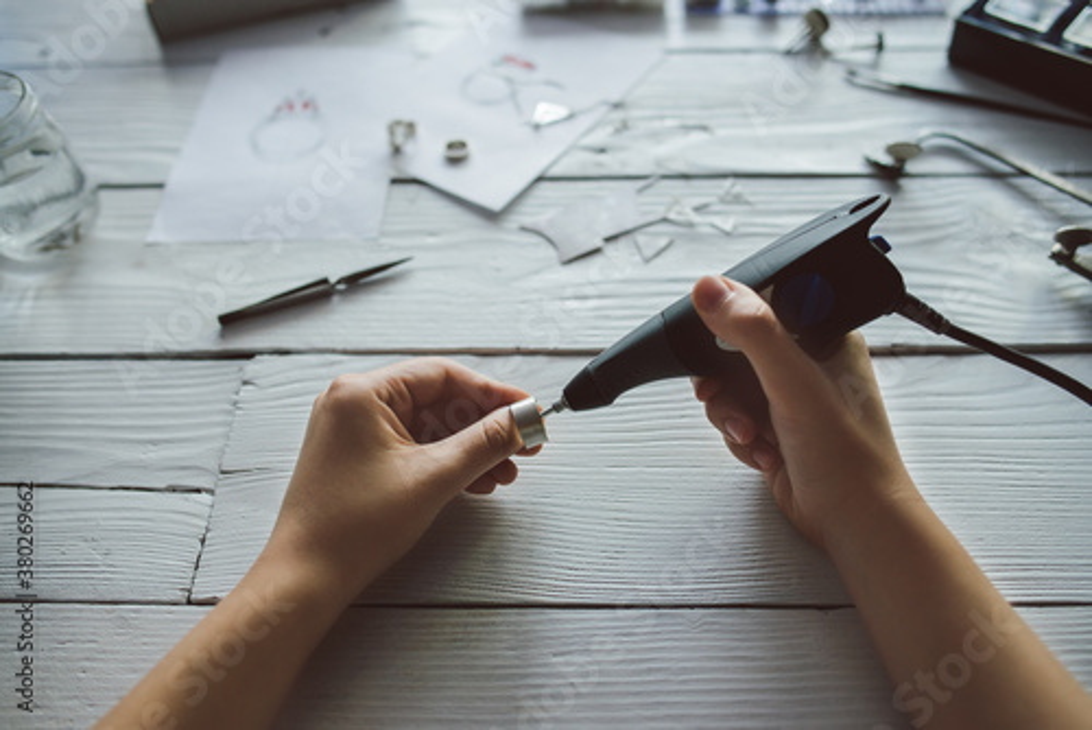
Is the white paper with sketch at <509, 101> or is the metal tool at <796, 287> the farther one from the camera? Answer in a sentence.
Comparing the metal tool at <796, 287> and the white paper with sketch at <509, 101>, the more distant object is the white paper with sketch.
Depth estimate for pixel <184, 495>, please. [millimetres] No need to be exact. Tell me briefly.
Measured from the camera, pixel <184, 495> is 541mm away.
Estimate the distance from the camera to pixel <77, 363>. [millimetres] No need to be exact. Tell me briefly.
The camera sees pixel <77, 363> at a depth of 596mm.
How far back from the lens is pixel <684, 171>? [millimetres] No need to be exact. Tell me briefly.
The camera sees pixel <684, 171> at a depth of 670mm.
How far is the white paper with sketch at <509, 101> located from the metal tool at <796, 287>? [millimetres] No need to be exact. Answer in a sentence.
The estimated distance from the metal tool at <796, 287> to the white paper with sketch at <509, 101> is 303mm.
